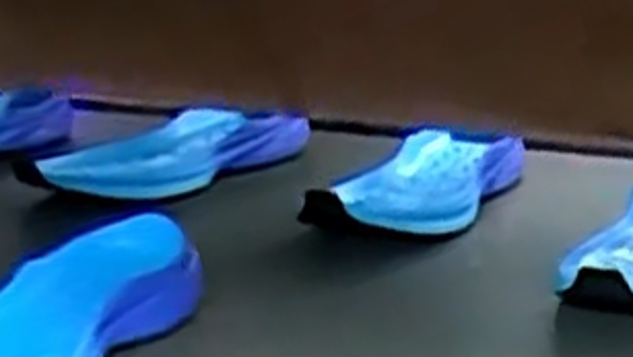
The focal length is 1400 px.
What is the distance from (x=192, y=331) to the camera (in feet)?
2.638

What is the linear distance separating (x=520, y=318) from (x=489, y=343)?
44mm

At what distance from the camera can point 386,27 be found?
0.871 feet

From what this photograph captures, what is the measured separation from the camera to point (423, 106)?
262 millimetres

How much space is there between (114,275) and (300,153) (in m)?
0.390

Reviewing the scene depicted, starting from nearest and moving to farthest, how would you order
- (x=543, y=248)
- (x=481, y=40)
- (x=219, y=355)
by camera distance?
1. (x=481, y=40)
2. (x=219, y=355)
3. (x=543, y=248)

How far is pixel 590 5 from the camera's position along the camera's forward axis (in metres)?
0.248

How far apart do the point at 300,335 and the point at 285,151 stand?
1.247 ft

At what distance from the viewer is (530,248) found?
0.940m

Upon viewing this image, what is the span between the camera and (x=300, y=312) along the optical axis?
83.2 cm

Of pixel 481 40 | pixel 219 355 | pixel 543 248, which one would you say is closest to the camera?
pixel 481 40

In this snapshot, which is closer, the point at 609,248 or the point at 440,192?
the point at 609,248

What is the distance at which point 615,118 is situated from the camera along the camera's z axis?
246 millimetres

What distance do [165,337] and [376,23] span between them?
54.8 cm

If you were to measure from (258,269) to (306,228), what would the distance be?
58 millimetres

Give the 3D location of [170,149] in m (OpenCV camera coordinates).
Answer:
(-0.115, -0.023, 1.114)

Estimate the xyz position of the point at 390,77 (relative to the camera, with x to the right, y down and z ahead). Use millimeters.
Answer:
(14, -19, 263)

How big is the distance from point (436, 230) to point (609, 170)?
0.192 metres

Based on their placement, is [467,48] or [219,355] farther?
[219,355]

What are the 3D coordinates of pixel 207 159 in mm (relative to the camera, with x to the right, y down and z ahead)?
(-87, -15, 1126)

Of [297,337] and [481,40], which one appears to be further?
[297,337]

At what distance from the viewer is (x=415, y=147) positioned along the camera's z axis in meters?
1.073

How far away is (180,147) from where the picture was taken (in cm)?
111.5
